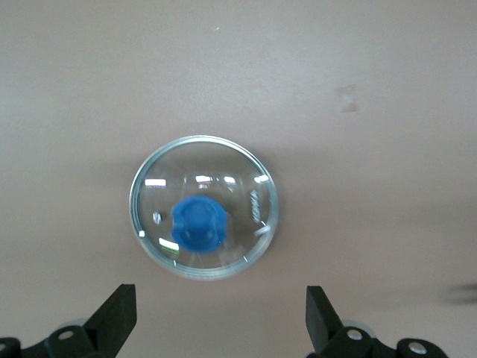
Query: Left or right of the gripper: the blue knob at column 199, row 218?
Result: left
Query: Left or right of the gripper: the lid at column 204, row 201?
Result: left
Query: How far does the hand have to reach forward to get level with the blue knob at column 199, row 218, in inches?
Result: around 5.4 inches
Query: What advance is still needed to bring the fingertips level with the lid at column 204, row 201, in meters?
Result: around 0.141 meters
